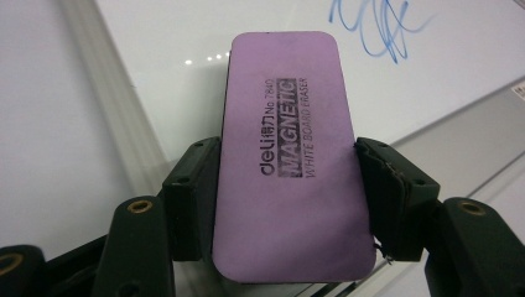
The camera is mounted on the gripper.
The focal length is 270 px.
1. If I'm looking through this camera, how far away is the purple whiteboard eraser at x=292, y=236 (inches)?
3.2 inches
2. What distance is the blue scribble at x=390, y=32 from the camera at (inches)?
8.7 inches
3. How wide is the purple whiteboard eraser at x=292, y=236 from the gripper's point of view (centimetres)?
4.7 centimetres
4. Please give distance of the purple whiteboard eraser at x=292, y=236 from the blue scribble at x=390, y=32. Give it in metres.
0.209 metres
